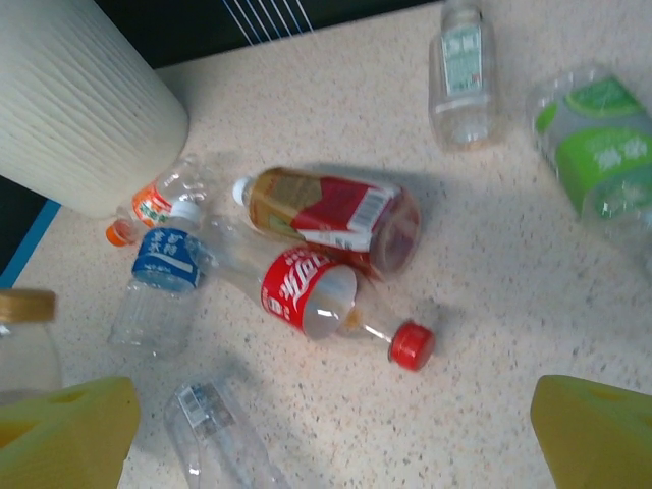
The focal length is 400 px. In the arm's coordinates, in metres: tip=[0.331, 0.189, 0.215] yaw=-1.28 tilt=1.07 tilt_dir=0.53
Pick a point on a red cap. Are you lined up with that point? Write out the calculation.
Red cap: pixel (413, 343)
Going straight down, the gripper lands at: (464, 457)
Error right in the image ≈ -0.014 m
Error up in the image ≈ 0.063 m
Image right, in the arm's axes = (cos(yaw), sin(yaw)) = (cos(-1.28), sin(-1.28)) = (0.287, -0.958)
Image up, in the arm's axes = (-sin(yaw), cos(yaw)) = (0.958, 0.287)
Move = error right × image right + error up × image up = -0.014 × (0.287, -0.958) + 0.063 × (0.958, 0.287) = (0.056, 0.031) m
New position = tip + move = (0.331, 0.189) + (0.056, 0.031) = (0.387, 0.220) m
Distance to move = √(0.056² + 0.031²) = 0.064 m
Lined up (within 0.02 m)? 0.064 ≥ 0.02, so no
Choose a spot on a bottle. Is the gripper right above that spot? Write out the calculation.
Bottle: pixel (363, 223)
Going straight down, the gripper lands at: (464, 457)
Error right in the image ≈ -0.033 m
Error up in the image ≈ 0.145 m
Image right, in the arm's axes = (cos(yaw), sin(yaw)) = (cos(-1.28), sin(-1.28)) = (0.287, -0.958)
Image up, in the arm's axes = (-sin(yaw), cos(yaw)) = (0.958, 0.287)
Move = error right × image right + error up × image up = -0.033 × (0.287, -0.958) + 0.145 × (0.958, 0.287) = (0.129, 0.073) m
New position = tip + move = (0.331, 0.189) + (0.129, 0.073) = (0.460, 0.262) m
Distance to move = √(0.129² + 0.073²) = 0.148 m
Lined up (within 0.02 m)? 0.148 ≥ 0.02, so no
